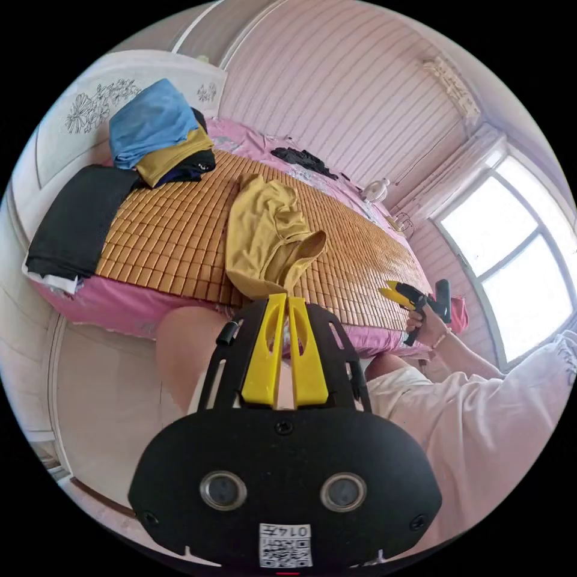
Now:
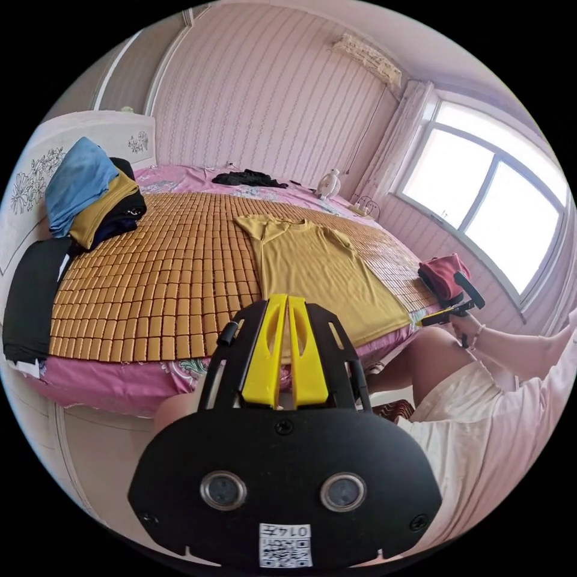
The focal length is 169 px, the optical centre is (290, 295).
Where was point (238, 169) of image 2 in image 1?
[296, 146]
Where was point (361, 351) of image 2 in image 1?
[355, 343]
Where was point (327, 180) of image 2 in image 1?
[376, 186]
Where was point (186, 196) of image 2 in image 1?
[247, 162]
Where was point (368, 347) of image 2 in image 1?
[362, 342]
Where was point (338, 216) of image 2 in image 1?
[374, 224]
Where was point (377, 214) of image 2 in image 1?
[410, 234]
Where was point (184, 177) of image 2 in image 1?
[245, 139]
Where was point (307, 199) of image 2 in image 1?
[352, 198]
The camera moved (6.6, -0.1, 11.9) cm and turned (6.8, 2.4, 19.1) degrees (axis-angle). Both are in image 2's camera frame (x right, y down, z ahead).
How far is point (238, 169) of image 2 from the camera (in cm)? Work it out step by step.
Match in image 1: (296, 146)
Lens distortion: too large to triangulate
Estimated depth ≈ 178.1 cm
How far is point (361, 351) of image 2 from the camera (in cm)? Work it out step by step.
Match in image 1: (355, 343)
Lens distortion: too large to triangulate
Estimated depth ≈ 44.4 cm
